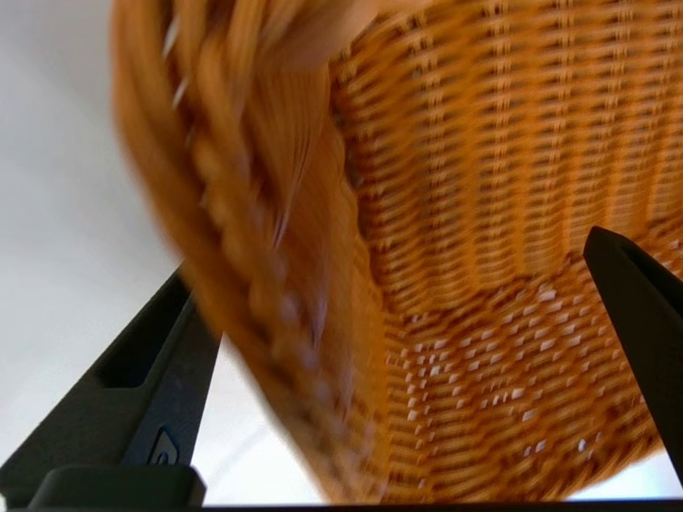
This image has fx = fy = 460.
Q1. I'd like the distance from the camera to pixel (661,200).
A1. ~8.0 inches

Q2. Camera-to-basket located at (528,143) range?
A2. ~6.5 inches

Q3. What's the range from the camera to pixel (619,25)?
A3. ~5.9 inches

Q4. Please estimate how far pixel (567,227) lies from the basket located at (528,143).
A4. ~2.0 inches

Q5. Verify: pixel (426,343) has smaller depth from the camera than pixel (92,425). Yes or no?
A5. no

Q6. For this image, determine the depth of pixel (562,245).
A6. ~7.9 inches

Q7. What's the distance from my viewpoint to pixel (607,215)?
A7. ~7.8 inches

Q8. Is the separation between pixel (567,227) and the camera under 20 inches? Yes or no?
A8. yes

